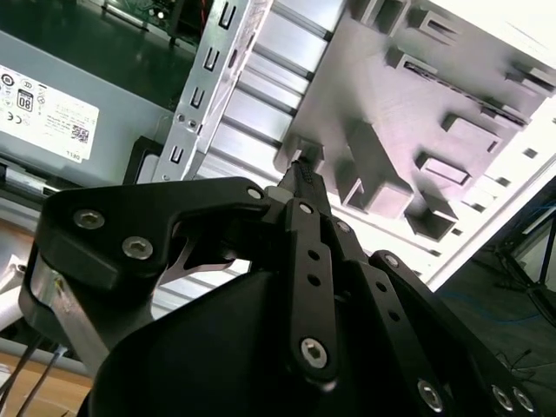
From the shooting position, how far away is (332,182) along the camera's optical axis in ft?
1.29

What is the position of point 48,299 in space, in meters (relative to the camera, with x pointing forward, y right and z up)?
(0.080, -0.054, -0.022)

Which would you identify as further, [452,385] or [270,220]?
[270,220]

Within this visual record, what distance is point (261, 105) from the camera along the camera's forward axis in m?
0.36

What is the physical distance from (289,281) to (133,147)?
0.16 meters

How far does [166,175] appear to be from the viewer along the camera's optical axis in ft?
0.70

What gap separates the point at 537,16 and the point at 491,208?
0.20 meters

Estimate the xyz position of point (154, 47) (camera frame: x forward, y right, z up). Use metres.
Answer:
(0.317, -0.114, 0.147)

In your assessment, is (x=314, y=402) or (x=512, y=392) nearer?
(x=314, y=402)

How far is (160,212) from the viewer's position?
89 mm

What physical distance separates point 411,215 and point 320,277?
35.8 centimetres

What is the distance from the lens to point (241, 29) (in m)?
0.17

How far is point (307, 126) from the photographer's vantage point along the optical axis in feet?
1.19

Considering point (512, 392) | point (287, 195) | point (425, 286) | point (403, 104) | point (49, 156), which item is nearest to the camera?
point (512, 392)

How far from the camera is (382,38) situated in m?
0.31

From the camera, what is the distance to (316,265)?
0.09 metres

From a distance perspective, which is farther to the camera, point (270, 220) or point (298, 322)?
point (270, 220)

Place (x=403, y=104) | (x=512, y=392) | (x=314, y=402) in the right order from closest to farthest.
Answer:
1. (x=314, y=402)
2. (x=512, y=392)
3. (x=403, y=104)

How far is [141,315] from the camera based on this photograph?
0.07m

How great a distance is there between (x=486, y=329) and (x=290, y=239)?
81.55 inches

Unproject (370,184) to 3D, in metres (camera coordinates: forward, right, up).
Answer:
(0.258, 0.070, 0.016)

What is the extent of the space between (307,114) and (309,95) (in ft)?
0.06

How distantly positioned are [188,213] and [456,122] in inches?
12.92
